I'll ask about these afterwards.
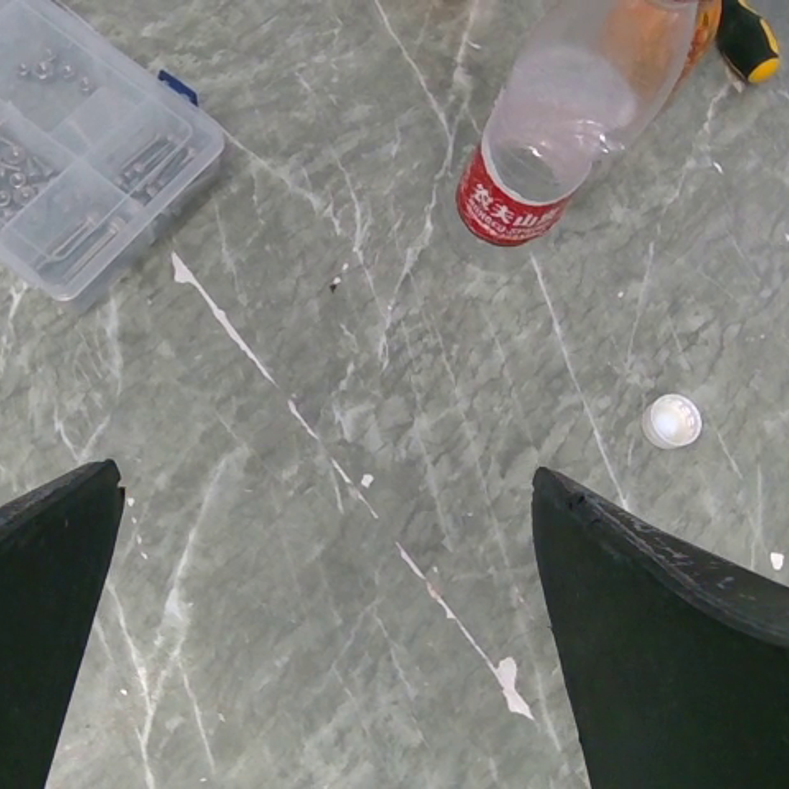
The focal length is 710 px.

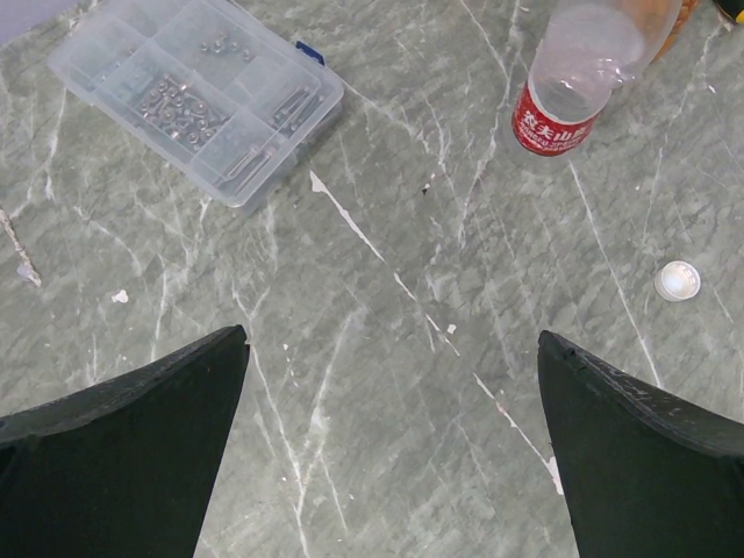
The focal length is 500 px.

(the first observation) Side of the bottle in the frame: right.
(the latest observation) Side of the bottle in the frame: right.
